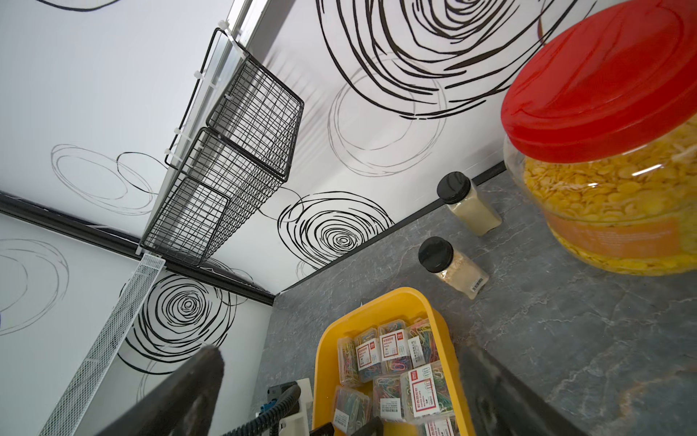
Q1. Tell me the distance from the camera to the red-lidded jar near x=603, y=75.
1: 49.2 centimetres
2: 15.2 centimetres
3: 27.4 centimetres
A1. 2

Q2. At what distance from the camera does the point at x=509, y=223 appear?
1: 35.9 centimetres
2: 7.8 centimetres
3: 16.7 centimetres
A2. 1

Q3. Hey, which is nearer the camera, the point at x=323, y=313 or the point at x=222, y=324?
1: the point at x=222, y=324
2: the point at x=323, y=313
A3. 2

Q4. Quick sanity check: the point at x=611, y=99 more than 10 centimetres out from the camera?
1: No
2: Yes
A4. 2

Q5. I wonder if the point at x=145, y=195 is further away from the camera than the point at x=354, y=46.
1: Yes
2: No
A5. 1

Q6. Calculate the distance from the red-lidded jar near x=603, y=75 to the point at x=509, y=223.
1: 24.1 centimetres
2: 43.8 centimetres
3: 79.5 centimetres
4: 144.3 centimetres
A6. 1

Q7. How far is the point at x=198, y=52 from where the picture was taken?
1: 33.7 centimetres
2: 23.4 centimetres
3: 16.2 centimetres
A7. 1

